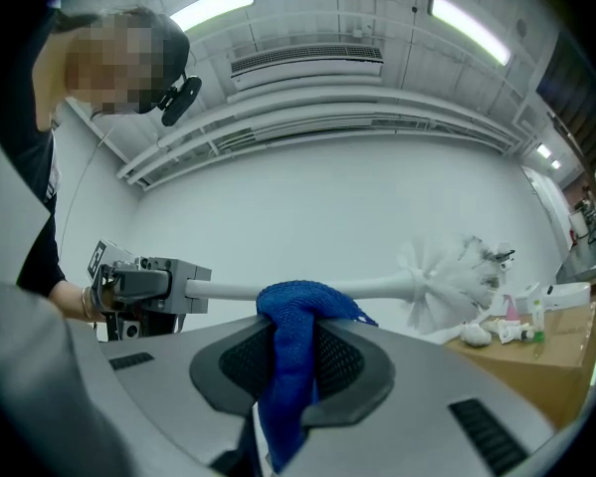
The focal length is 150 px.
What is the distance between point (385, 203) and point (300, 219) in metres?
0.66

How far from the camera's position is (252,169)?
1373 millimetres

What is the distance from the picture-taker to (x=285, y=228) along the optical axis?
1.07m

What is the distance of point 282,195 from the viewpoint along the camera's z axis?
1192 millimetres

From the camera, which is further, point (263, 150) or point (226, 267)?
point (263, 150)

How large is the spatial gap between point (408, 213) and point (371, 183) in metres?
0.38

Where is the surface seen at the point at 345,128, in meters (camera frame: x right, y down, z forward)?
(0.510, -1.175, 1.372)

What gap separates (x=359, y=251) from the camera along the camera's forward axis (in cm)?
92.4

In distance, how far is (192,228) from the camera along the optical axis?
1.21 metres

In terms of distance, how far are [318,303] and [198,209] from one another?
62.10 inches

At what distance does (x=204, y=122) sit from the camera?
1.04 m

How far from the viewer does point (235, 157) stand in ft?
4.93

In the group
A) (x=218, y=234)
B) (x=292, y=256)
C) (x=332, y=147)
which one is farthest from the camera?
(x=332, y=147)

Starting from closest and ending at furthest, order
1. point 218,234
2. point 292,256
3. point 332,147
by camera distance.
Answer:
point 292,256, point 218,234, point 332,147

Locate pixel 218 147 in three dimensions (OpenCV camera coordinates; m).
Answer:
(-0.846, -0.970, 1.360)

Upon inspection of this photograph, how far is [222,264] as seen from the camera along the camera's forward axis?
1.03 meters

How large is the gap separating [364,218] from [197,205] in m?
1.51

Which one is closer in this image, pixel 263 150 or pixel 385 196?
pixel 385 196

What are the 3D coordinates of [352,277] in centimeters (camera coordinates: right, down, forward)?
(33.2, 23.5, 86.5)

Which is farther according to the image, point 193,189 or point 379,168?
point 193,189

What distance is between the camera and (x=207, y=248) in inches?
43.41

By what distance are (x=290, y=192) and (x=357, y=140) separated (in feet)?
3.14

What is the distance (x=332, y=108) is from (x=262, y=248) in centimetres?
134.3
